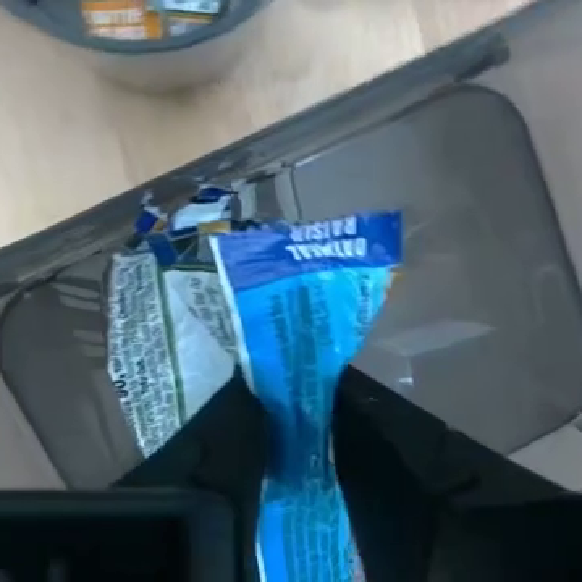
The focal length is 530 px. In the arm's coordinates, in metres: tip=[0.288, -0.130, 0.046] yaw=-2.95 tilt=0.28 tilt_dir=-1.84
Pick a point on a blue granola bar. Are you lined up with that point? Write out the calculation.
Blue granola bar: pixel (303, 350)
Spot straight below the gripper: (297, 383)
Gap right in the image ≈ -0.005 m
Gap up in the image ≈ 0.012 m
Image right, in the arm's axes = (cos(yaw), sin(yaw)) = (cos(-2.95), sin(-2.95)) = (-0.982, -0.190)
Image up, in the arm's axes = (-sin(yaw), cos(yaw)) = (0.190, -0.982)
Move = gap right × image right + gap up × image up = -0.005 × (-0.982, -0.190) + 0.012 × (0.190, -0.982) = (0.007, -0.011) m
Target = tip + move = (0.288, -0.130) + (0.007, -0.011) = (0.295, -0.141) m
Length of the move = √(0.007² + (-0.011)²) = 0.013 m
Lined up (within 0.02 m)? 0.013 < 0.02, so yes
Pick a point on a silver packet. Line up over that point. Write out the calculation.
Silver packet: pixel (151, 356)
Spot straight below the gripper: (297, 383)
Gap right in the image ≈ -0.030 m
Gap up in the image ≈ 0.005 m
Image right, in the arm's axes = (cos(yaw), sin(yaw)) = (cos(-2.95), sin(-2.95)) = (-0.982, -0.190)
Image up, in the arm's axes = (-sin(yaw), cos(yaw)) = (0.190, -0.982)
Move = gap right × image right + gap up × image up = -0.030 × (-0.982, -0.190) + 0.005 × (0.190, -0.982) = (0.030, 0.001) m
Target = tip + move = (0.288, -0.130) + (0.030, 0.001) = (0.318, -0.129) m
Length of the move = √(0.030² + 0.001²) = 0.030 m
Lined up to begin with (within 0.02 m)? 0.030 ≥ 0.02, so no
